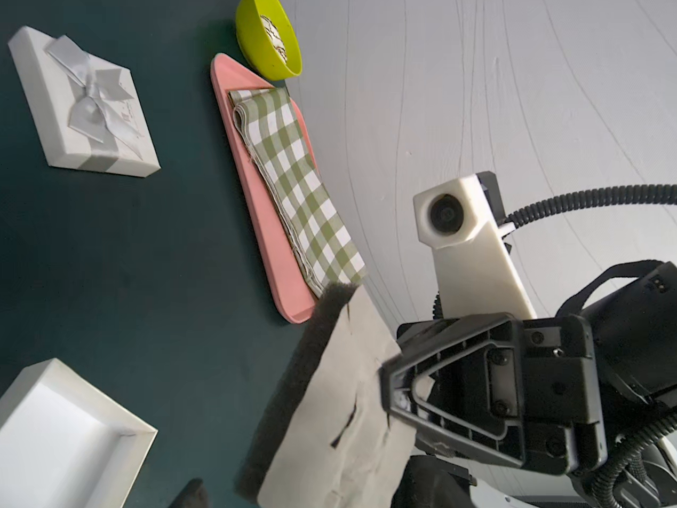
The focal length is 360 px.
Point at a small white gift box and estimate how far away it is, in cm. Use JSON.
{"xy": [80, 92], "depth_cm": 22.8}
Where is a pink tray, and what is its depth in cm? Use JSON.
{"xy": [293, 297], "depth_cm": 44.6}
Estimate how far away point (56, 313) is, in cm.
20.8
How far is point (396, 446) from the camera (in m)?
0.13
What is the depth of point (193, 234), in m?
0.32
